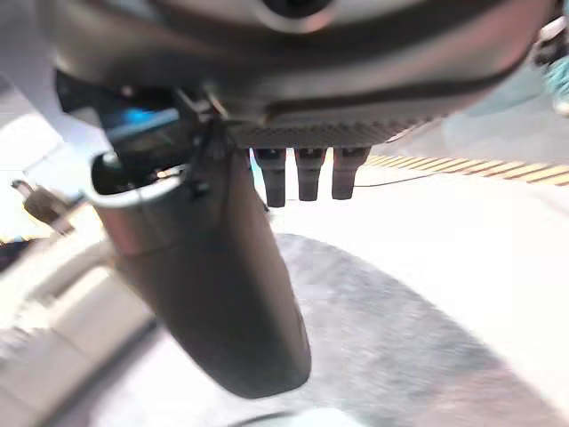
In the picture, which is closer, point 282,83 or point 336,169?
point 282,83

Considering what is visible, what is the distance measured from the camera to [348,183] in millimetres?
137

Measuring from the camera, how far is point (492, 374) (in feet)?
1.034

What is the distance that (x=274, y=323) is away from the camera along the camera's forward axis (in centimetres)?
6.9

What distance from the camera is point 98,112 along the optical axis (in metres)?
0.046

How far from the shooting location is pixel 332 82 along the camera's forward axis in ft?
0.144

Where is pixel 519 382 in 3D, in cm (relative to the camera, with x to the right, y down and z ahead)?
(26.4, 17.8, 29.4)

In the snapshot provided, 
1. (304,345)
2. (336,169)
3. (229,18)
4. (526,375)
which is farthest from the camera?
(526,375)

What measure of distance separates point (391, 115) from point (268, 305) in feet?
0.164

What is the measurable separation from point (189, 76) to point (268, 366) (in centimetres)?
7.3

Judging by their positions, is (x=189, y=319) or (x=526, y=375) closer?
(x=189, y=319)

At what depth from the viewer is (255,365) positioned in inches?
2.90

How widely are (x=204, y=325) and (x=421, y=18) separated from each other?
68 mm

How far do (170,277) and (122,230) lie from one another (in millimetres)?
12

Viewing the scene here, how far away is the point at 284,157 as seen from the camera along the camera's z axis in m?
0.128

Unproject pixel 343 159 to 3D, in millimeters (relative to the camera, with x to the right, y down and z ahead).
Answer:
(26, -29, 118)

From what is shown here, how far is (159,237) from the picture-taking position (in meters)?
0.048

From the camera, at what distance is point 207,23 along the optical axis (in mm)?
37

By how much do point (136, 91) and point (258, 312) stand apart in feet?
0.169

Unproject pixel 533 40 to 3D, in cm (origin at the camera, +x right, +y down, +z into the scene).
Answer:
(4.1, -3.0, 4.3)

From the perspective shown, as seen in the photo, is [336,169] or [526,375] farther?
[526,375]

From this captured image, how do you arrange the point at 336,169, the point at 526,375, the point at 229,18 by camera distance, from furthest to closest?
the point at 526,375, the point at 336,169, the point at 229,18
